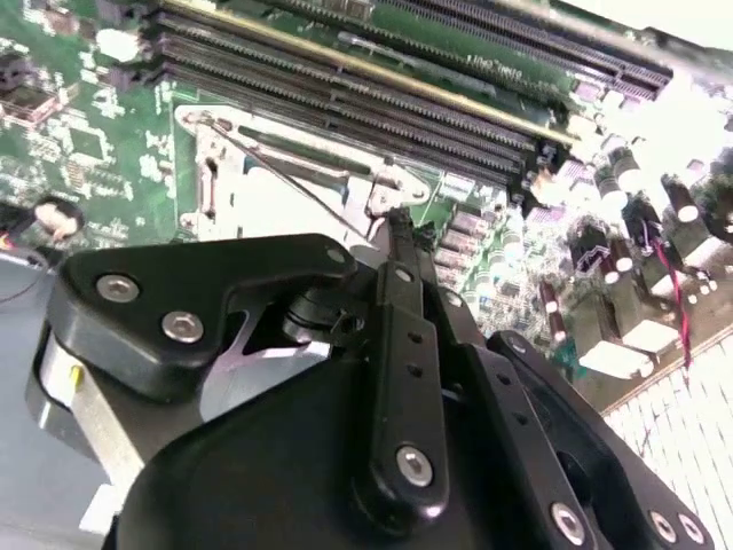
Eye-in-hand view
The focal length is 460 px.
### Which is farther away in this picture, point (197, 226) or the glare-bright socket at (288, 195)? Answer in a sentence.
Checking point (197, 226) against the glare-bright socket at (288, 195), the farther from the camera turns out to be point (197, 226).

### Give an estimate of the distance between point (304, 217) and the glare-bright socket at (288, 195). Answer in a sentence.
The Euclidean distance from point (304, 217) to the glare-bright socket at (288, 195) measures 1.2 cm.

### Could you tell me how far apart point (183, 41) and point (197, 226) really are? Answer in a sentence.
The distance from point (183, 41) to point (197, 226) is 8.5 cm.

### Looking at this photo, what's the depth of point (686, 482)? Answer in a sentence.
In this image, the depth of point (686, 482) is roughly 15.8 cm.

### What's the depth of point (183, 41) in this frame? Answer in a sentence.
The camera sees point (183, 41) at a depth of 15.0 cm.

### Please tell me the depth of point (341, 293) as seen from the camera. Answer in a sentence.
Point (341, 293) lies at roughly 11.0 cm from the camera.

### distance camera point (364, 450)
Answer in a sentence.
The distance between the lens and point (364, 450) is 6.3 cm.

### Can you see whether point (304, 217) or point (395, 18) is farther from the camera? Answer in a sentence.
From the camera's viewpoint, the farther of point (304, 217) and point (395, 18) is point (304, 217).

